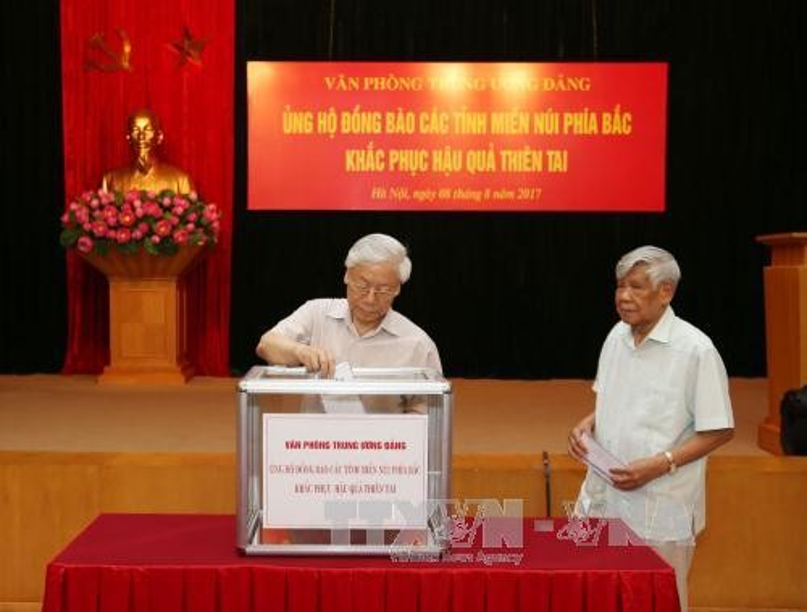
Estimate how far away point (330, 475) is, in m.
1.648
